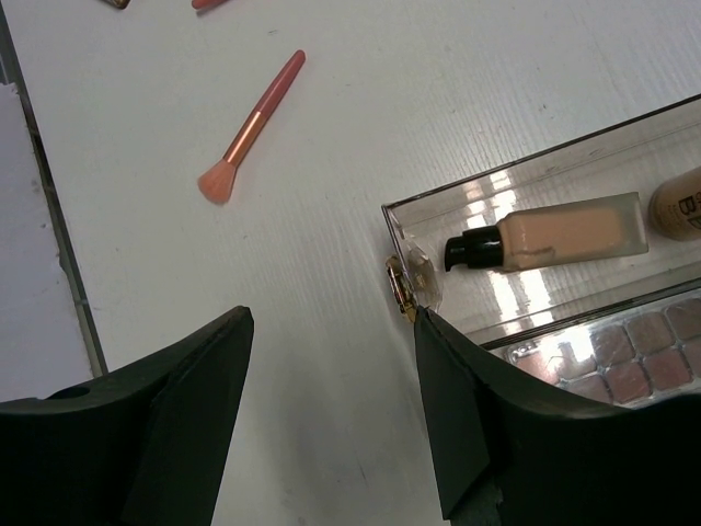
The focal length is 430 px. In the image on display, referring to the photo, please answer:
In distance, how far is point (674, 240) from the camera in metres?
0.237

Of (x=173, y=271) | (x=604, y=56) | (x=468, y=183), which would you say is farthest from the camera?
(x=173, y=271)

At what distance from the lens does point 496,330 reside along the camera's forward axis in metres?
0.255

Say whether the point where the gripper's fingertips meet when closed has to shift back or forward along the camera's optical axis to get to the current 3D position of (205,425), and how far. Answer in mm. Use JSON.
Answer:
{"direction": "back", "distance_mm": 47}

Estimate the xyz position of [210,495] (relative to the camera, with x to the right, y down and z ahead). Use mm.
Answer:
(-35, 57, 107)

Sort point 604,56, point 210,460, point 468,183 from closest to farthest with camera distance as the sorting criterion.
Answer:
point 210,460
point 468,183
point 604,56

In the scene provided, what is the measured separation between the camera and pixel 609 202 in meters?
0.216

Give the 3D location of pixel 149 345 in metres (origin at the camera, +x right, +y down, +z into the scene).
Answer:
(-0.143, 0.054, 0.303)

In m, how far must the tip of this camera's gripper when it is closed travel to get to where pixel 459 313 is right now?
0.132

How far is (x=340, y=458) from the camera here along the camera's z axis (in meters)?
0.271

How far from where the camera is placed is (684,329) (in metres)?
0.234

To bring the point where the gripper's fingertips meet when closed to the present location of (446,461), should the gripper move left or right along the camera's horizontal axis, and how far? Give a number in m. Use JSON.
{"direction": "right", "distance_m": 0.029}

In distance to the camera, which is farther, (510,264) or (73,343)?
(73,343)

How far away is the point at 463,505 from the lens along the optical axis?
8.7 centimetres

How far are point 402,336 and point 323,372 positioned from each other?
5.6 cm

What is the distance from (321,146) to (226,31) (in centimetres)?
11.4

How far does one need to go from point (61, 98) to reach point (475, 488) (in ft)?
1.296

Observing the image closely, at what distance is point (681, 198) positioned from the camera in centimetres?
21.0

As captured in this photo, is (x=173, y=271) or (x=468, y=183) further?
(x=173, y=271)

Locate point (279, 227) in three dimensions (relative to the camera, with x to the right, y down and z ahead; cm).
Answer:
(-4.7, -2.8, 28.7)

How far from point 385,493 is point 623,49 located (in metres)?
0.302

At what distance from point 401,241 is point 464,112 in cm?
10.8

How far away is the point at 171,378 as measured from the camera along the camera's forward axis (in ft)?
0.276

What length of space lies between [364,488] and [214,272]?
0.564 ft

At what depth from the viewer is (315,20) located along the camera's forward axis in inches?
11.41

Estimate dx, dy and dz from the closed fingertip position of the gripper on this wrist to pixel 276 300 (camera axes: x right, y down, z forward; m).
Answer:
(-0.043, 0.004, 0.136)
